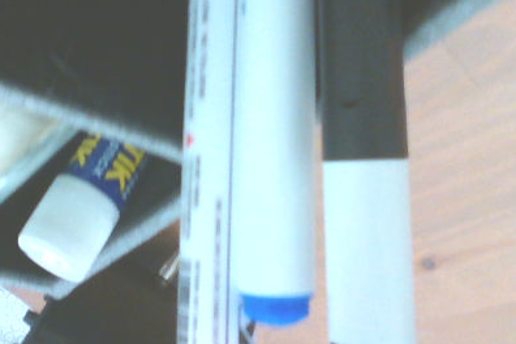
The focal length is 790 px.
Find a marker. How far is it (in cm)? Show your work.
Location: (368, 210)
Edge pixels: (324, 206), (410, 203)
Span in the image = sqrt((410 - 324)**2 + (206 - 203)**2) = 86 px
Actual span ~ 1.3 cm
Distance = focal length * actual span / span in the image = 790 * 1.3 / 86 = 11.9 cm
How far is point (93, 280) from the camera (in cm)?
30.6
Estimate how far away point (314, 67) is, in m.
0.14
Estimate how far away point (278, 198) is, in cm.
13.6
